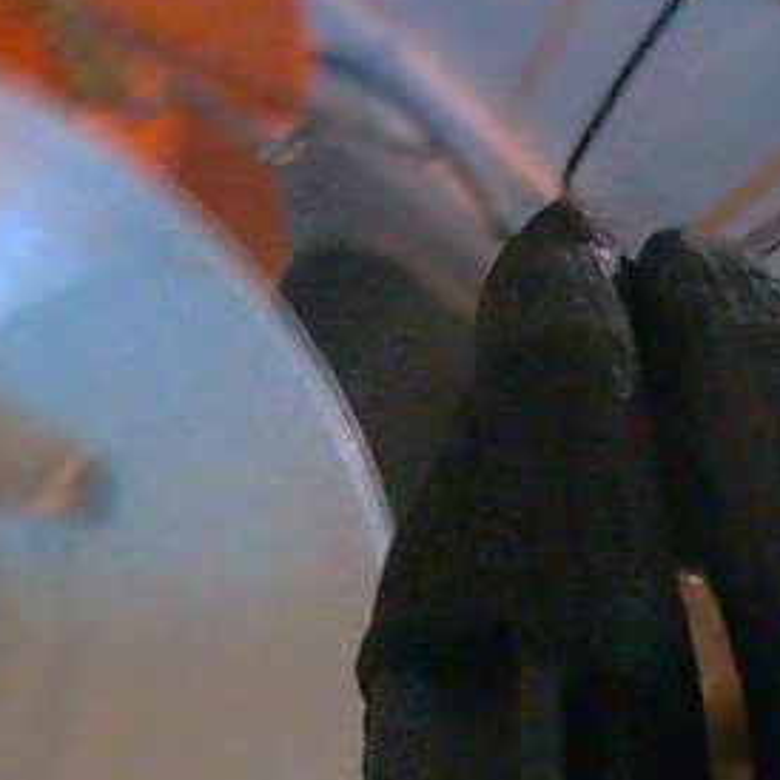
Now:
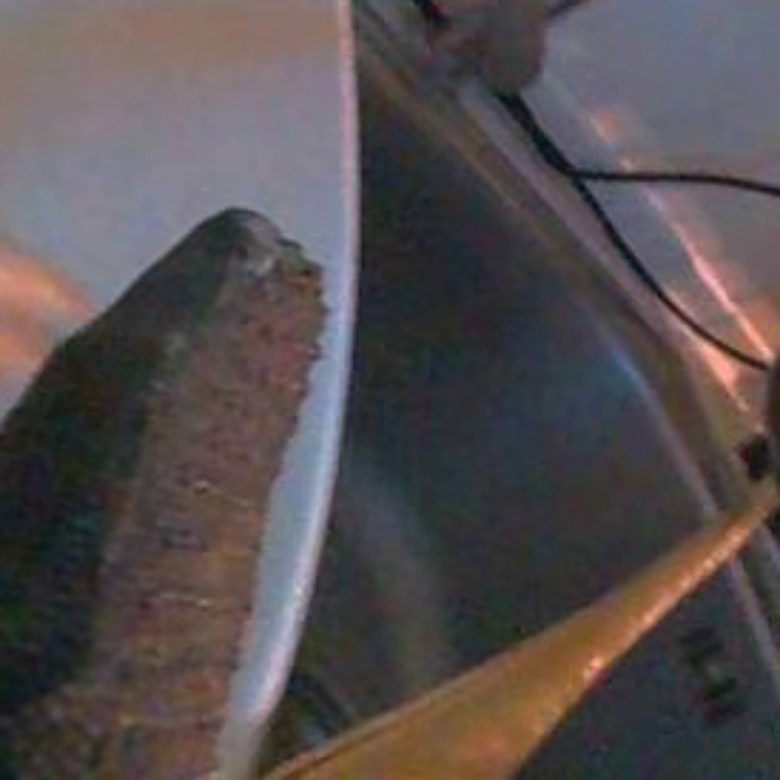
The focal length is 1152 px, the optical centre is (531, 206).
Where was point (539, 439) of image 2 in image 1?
hidden
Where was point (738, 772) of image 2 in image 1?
out of view
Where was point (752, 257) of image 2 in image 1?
out of view
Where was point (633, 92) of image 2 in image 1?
out of view
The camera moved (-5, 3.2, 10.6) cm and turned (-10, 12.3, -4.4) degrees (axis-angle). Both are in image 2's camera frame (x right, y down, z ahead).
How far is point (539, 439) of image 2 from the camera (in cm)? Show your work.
Match in image 1: hidden, so can't triangulate
Depth: about 62.2 cm
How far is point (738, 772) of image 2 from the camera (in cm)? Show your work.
Match in image 1: out of view, so can't triangulate
Depth: about 52.4 cm
